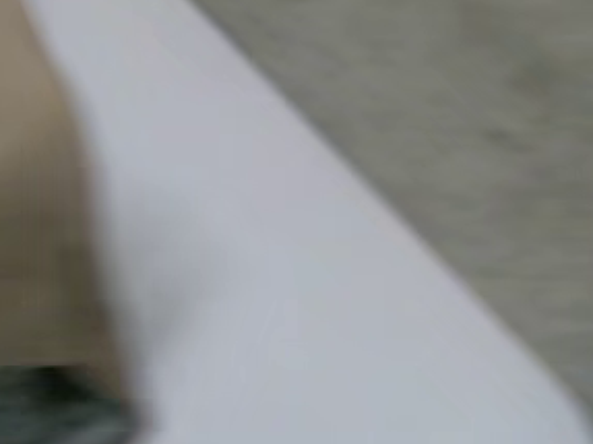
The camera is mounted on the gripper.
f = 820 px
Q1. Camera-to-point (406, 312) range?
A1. 23.2 inches

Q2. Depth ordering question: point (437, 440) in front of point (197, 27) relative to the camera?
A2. yes

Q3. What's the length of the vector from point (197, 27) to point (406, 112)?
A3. 7.2 inches

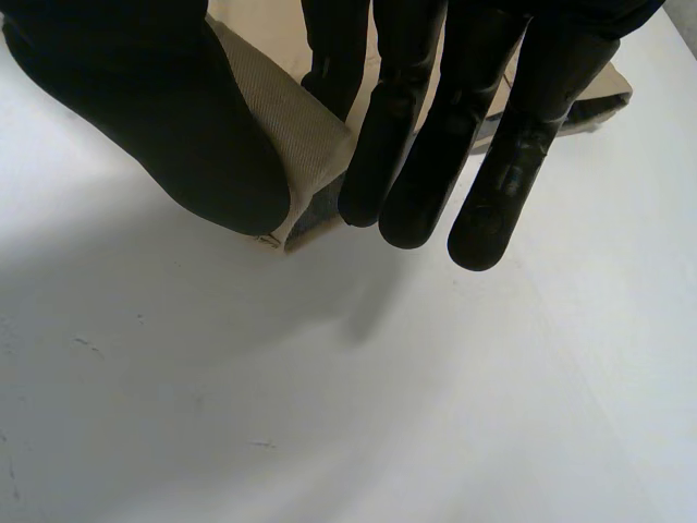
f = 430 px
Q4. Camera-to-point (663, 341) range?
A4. 10.5 inches

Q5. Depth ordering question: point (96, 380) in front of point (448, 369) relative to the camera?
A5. yes

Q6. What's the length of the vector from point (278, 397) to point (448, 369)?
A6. 3.0 inches

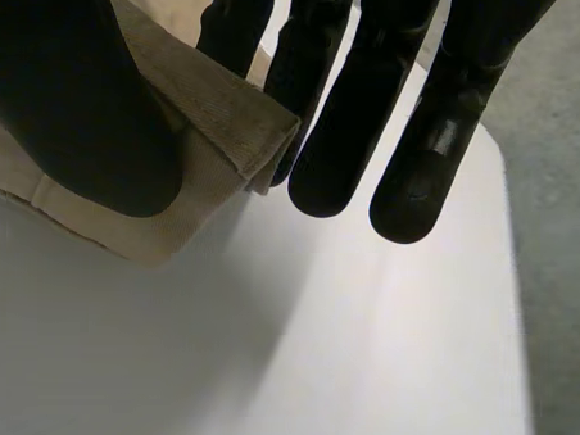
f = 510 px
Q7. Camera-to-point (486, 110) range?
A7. 26.1 inches

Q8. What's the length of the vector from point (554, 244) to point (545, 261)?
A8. 1.2 inches

